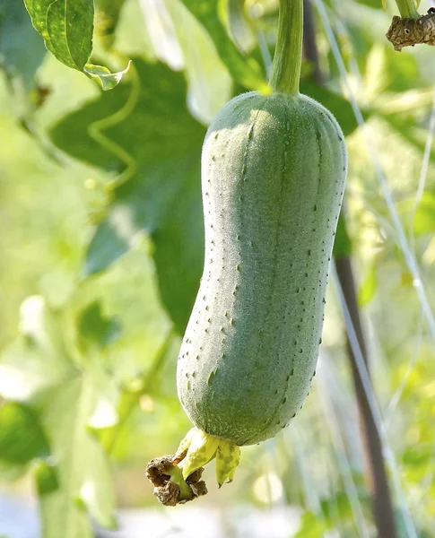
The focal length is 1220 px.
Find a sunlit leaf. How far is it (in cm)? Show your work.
Position in the image: (152, 186)
Edge pixels: (135, 60), (178, 329)
Size in pixels = sqrt((178 - 135)**2 + (329 - 60)**2) = 272 px
Physical size ~ 18.8 cm
Distance from the camera = focal length * physical size / size in pixels = 1220 * 18.8 / 272 = 84.3 cm
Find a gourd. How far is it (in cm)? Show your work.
Position in the image: (263, 264)
Edge pixels: (236, 442), (287, 95)
Size in pixels = sqrt((287 - 236)**2 + (442 - 95)**2) = 351 px
Physical size ~ 16.6 cm
Distance from the camera = focal length * physical size / size in pixels = 1220 * 16.6 / 351 = 57.7 cm
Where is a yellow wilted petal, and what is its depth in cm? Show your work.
Position in the image: (199, 452)
Edge pixels: (183, 477), (210, 435)
Size in pixels = sqrt((210 - 183)**2 + (477 - 435)**2) = 50 px
Physical size ~ 2.4 cm
Distance from the camera = focal length * physical size / size in pixels = 1220 * 2.4 / 50 = 58.6 cm
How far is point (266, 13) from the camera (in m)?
0.937
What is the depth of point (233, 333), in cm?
57.9
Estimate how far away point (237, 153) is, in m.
0.574
